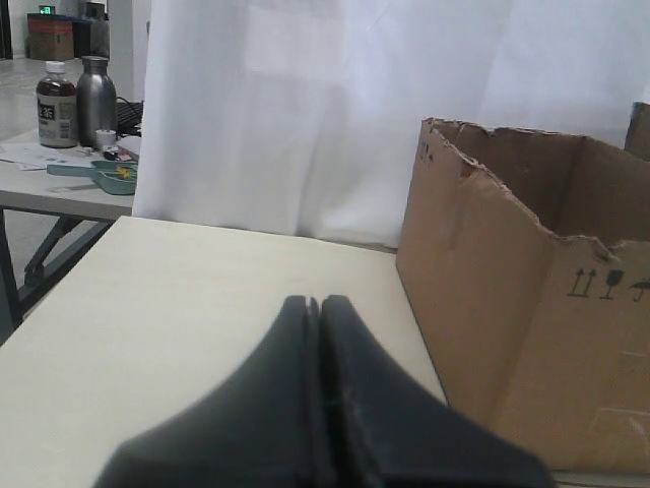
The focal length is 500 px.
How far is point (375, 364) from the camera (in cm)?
8.5
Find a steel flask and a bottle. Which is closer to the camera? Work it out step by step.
Steel flask: at (96, 85), depth: about 112.1 cm
Bottle: at (56, 92), depth: about 101.0 cm
Depths: 101.0 < 112.1
Answer: bottle
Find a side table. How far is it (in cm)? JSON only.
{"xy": [51, 187], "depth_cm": 85.0}
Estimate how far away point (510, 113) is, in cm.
64.7
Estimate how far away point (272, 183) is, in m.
0.694
